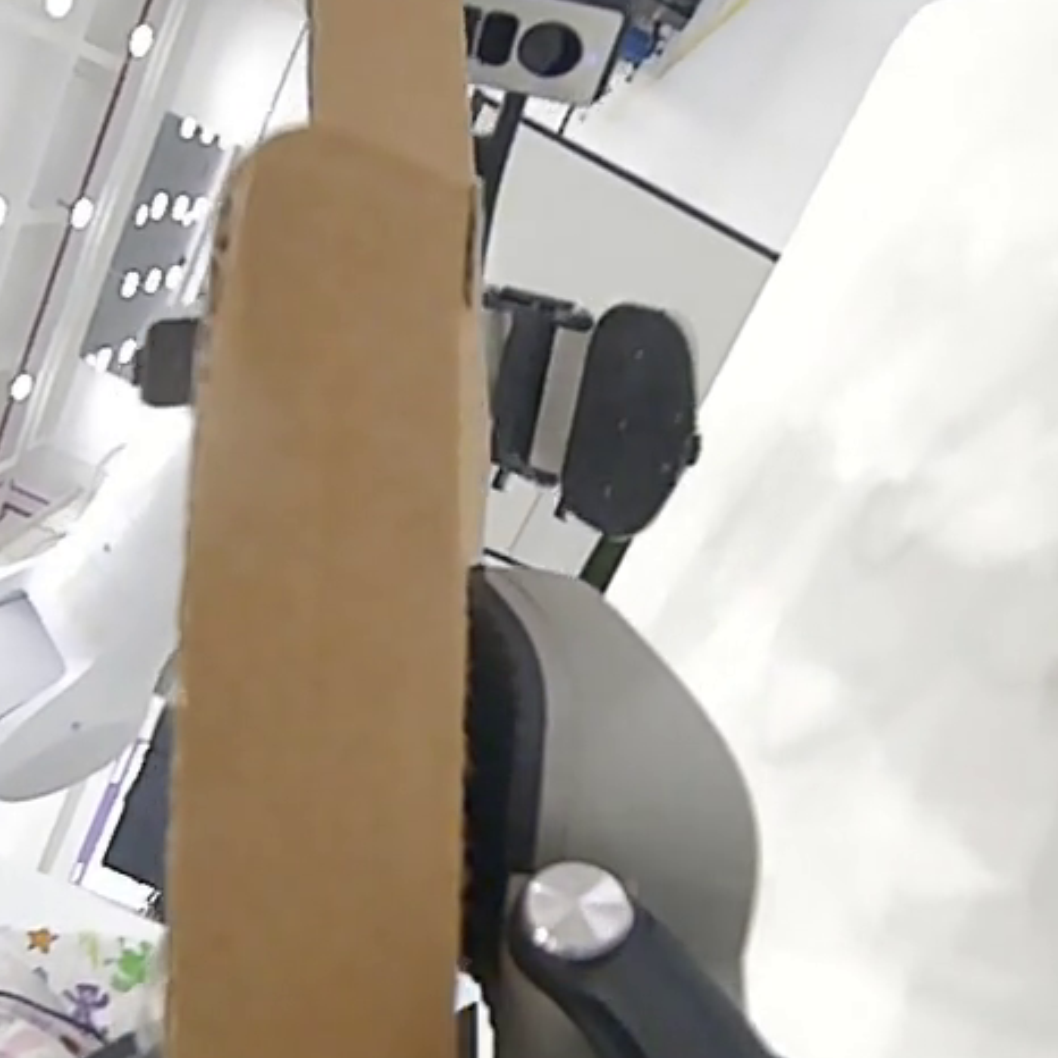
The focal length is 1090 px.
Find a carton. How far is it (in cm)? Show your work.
Pixel: (323, 632)
Edge pixels: (178, 614), (469, 618)
Apparent size = √((469 − 178)² + (618 − 614)²) = 291 px
Actual size ≈ 2.1 cm
Distance = focal length × actual size / apparent size = 1090 × 2.1 / 291 = 7.9 cm
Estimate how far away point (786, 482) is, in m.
0.493
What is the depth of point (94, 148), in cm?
611.5
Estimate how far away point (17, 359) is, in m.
6.434
